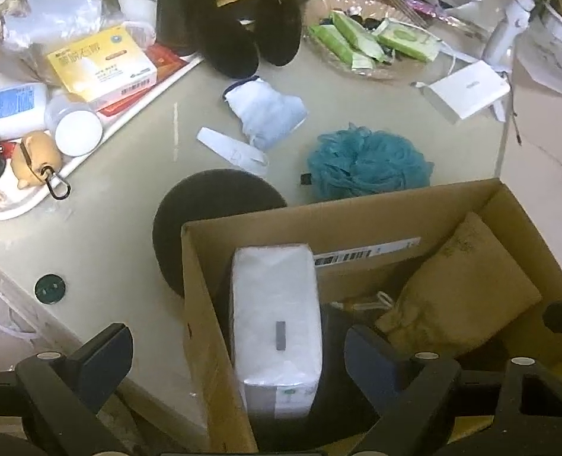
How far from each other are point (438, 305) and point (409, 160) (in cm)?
15.3

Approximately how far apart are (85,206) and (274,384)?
0.938 ft

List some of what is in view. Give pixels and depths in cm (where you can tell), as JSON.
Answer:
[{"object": "cardboard box", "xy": [210, 357]}, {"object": "white tissue pack", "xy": [275, 327], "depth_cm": 22.9}, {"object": "table", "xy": [148, 133], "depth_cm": 46.5}]

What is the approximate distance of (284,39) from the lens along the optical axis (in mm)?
515

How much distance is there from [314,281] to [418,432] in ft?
0.603

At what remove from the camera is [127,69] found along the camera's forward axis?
46.6 cm

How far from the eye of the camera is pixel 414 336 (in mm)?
335

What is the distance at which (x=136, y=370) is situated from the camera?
340 mm

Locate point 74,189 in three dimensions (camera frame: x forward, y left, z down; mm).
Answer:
(408, 207, -40)

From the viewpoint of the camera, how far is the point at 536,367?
8.6 cm

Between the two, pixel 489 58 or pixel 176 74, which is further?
pixel 489 58

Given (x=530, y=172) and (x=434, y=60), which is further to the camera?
(x=530, y=172)

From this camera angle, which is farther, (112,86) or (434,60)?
(434,60)

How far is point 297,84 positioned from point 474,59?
1.169ft

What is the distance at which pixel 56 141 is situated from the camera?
1.241ft

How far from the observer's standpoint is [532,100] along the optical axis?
119.0 centimetres

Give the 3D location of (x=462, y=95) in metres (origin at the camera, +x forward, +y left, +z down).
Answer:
(0.603, -0.276, -0.198)

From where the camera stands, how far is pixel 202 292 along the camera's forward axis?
21.2cm
